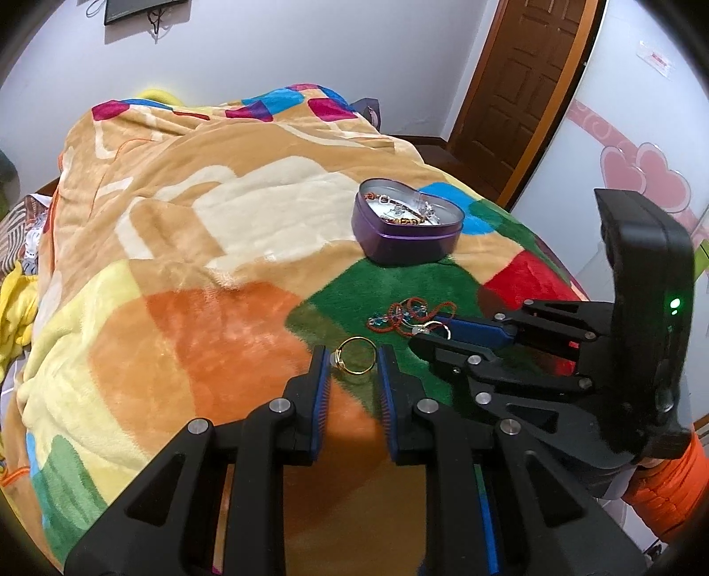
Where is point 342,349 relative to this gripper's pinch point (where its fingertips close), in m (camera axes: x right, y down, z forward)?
(-0.007, 0.002, 0.022)

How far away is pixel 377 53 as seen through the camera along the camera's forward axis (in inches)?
45.15

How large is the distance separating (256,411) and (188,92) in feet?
4.718

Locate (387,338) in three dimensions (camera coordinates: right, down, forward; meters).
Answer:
(0.020, 0.033, 0.167)

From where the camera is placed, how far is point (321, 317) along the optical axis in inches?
6.62

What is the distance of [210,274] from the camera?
16.5 centimetres

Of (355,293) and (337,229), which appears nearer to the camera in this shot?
(355,293)

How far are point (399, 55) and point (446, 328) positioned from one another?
1.784 m

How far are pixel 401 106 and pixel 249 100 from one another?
1357mm

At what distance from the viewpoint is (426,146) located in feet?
6.443

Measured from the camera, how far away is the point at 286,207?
24.6cm

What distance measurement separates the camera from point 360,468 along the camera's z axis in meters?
0.100

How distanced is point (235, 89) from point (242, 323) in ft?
4.560

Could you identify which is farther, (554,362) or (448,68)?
(448,68)

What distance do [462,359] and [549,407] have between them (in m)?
0.059

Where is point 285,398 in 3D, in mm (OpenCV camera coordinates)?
(-24, 39, 86)

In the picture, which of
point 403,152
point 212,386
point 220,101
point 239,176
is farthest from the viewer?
point 220,101

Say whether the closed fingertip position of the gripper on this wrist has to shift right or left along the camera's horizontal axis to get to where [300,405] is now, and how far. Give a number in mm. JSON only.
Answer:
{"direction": "left", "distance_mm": 17}

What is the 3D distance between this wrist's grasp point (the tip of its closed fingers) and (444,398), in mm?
61

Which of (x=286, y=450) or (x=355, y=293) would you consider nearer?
(x=286, y=450)

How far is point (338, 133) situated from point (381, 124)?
4.349 feet

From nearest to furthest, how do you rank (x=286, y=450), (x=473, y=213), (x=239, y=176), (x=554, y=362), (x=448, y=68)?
(x=286, y=450)
(x=554, y=362)
(x=239, y=176)
(x=473, y=213)
(x=448, y=68)

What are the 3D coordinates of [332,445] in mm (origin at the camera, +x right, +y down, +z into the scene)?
(-10, 70, 104)

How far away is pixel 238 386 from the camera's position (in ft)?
0.338

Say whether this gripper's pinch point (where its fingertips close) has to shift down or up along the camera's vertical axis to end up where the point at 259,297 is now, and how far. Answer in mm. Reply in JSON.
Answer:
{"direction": "up", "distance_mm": 27}

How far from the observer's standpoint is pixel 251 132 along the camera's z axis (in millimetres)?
288

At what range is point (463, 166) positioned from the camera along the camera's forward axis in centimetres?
187.0
